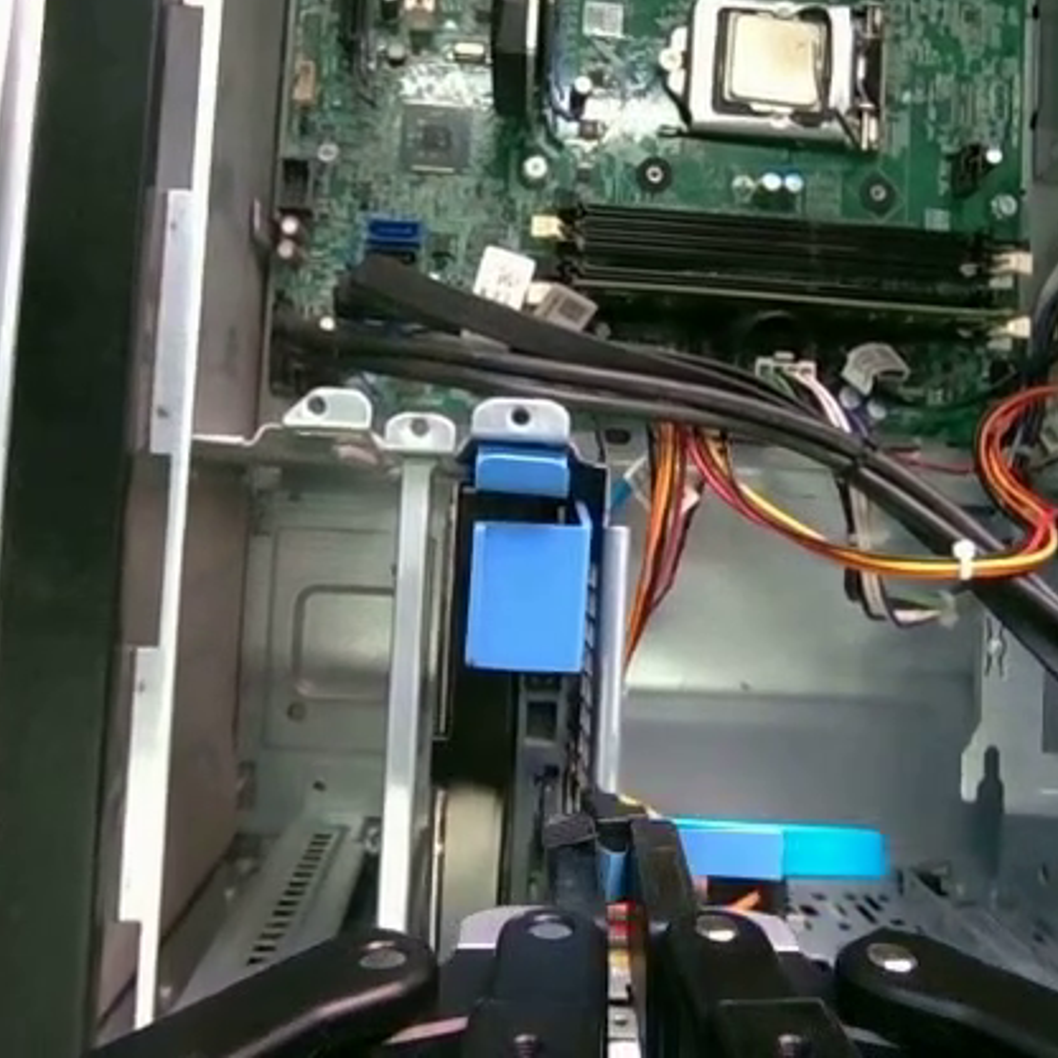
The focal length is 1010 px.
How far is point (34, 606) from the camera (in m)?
0.156
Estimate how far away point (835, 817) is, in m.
0.338
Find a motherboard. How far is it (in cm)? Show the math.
Position in the image: (682, 92)
Edge pixels: (283, 94), (1025, 124)
Size in the image = sqrt((1025 - 283)**2 + (124 - 94)**2) = 743 px
Actual size ~ 24.6 cm
Distance = focal length * actual size / size in the image = 1010 * 24.6 / 743 = 33.4 cm
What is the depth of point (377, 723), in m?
0.327
